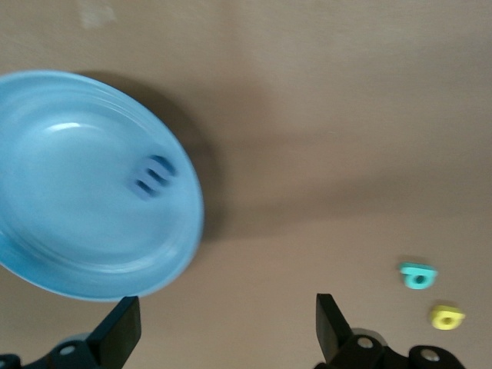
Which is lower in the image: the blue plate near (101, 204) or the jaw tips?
The jaw tips.

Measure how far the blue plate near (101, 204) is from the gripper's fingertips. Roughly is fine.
0.16 m.

